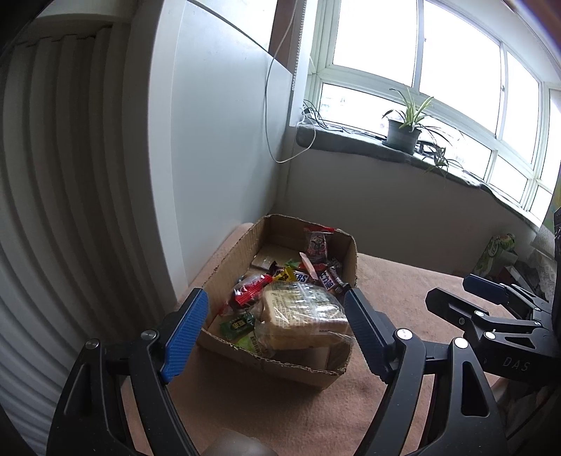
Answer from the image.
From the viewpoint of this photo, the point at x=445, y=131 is 110.0 centimeters away.
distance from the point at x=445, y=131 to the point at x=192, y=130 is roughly 174.0 centimeters
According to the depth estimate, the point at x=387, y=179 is 71.6 centimeters from the camera.
